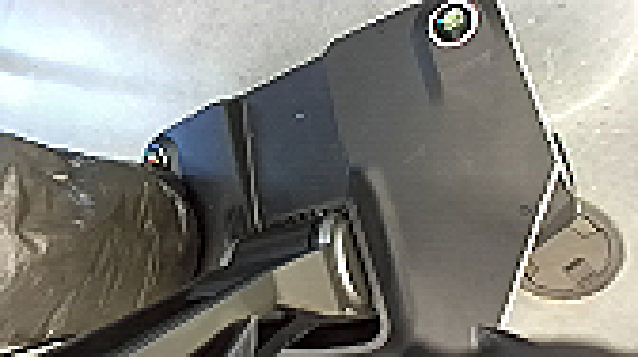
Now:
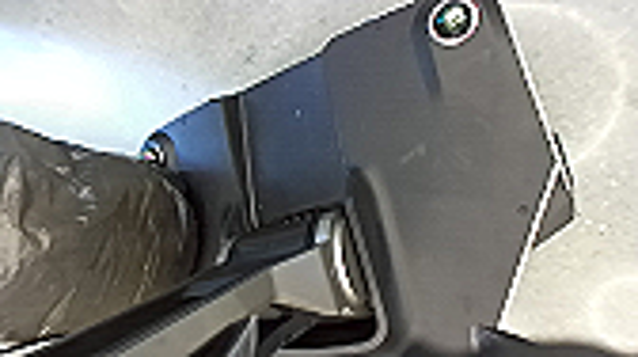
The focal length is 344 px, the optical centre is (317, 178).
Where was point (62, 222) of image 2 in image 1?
[58, 226]
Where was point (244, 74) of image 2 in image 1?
[246, 78]
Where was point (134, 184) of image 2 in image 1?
[131, 188]
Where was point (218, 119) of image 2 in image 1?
[221, 123]
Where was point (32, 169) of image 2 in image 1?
[28, 176]
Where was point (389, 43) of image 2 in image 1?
[388, 43]
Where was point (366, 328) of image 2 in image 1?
[370, 328]
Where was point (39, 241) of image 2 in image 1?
[36, 245]
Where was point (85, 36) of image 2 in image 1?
[89, 44]
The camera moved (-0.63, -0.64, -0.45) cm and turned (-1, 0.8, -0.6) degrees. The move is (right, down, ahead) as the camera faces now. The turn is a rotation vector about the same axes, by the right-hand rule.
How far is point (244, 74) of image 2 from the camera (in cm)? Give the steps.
In image 1: (246, 78)
Lens distortion: small
With the camera's turn undone = (246, 78) rotated by (1, -0.8, 0.6) degrees = (242, 70)
Disparity in y = 70 - 74 = -4 px, too small to triangulate
Depth ≈ 84.0 cm
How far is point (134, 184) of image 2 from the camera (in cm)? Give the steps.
In image 1: (131, 188)
Lens distortion: small
With the camera's turn undone = (131, 188) rotated by (1, -0.8, 0.6) degrees = (125, 180)
Disparity in x = 125 - 134 = -9 px, too small to triangulate
Depth ≈ 47.1 cm
